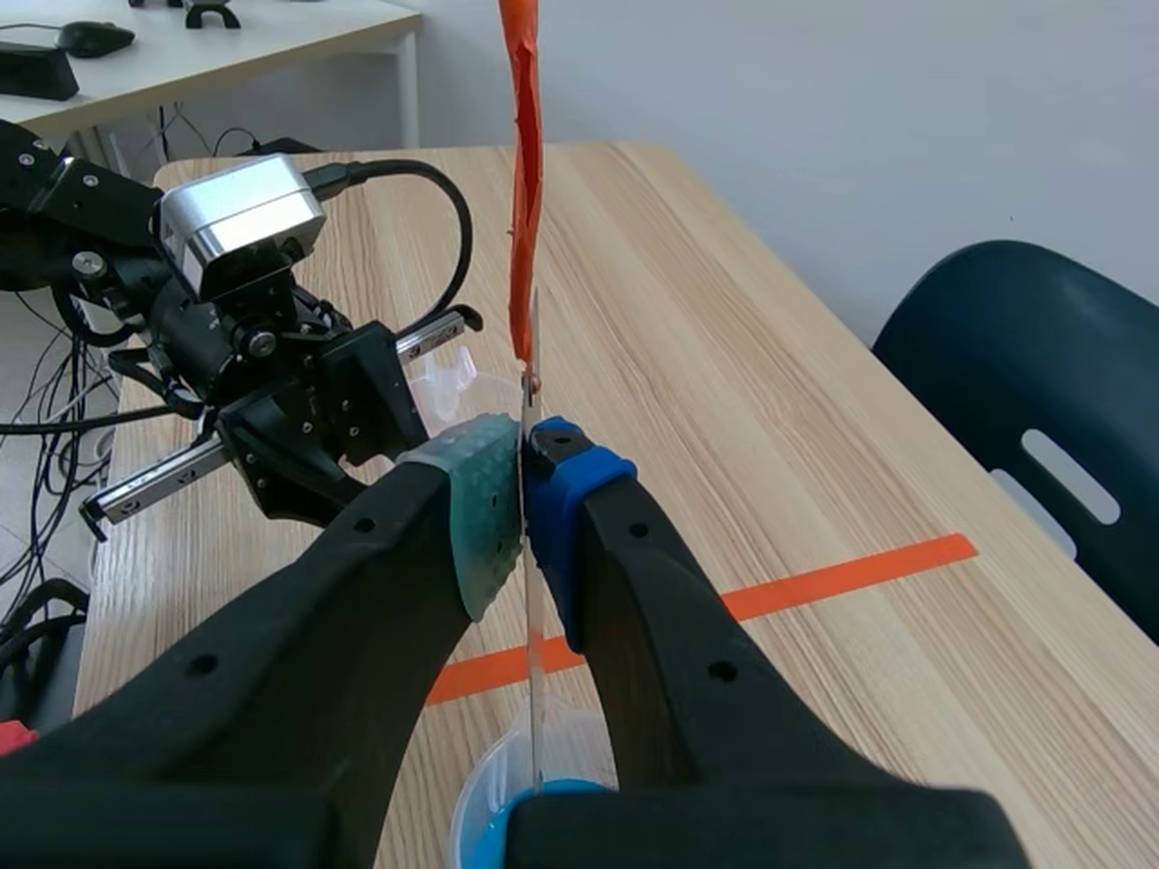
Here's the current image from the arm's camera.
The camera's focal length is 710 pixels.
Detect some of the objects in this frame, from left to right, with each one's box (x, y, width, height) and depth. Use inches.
1. white desk: [0, 0, 420, 147], 38.4 in
2. black computer mouse: [56, 22, 80, 36], 37.4 in
3. red object: [427, 534, 551, 170], 15.0 in
4. clear plastic cup: [449, 693, 169, 176], 14.2 in
5. dark plastic chair: [873, 241, 286, 402], 26.5 in

